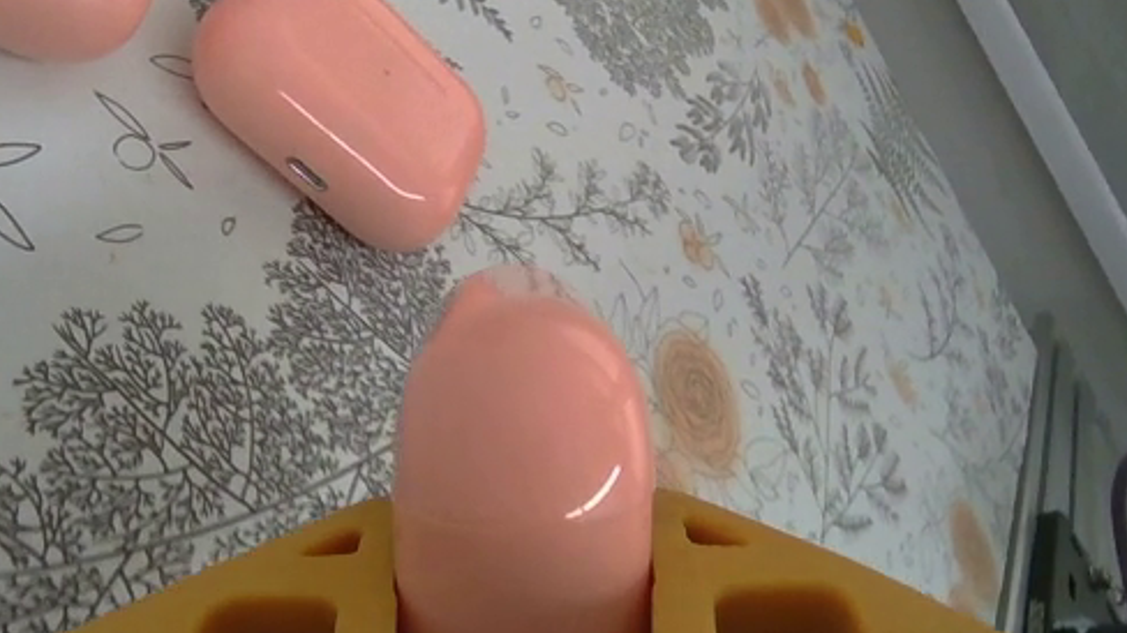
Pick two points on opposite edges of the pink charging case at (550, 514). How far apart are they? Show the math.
Real span ≈ 2.0 cm
Endpoints: (393, 514), (650, 514)
Span in the image = 650 − 393 = 257 px
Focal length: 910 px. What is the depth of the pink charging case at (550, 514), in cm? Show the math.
Depth = focal length × real span / span in the image = 910 × 2.0 / 257 = 7.1 cm
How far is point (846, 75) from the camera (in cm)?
48.0
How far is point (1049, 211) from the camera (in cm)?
63.4
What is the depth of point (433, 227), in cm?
17.2
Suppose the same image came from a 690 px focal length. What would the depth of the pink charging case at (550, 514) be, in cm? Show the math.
Depth = focal length × real span / span in the image = 690 × 2.0 / 257 = 5.4 cm
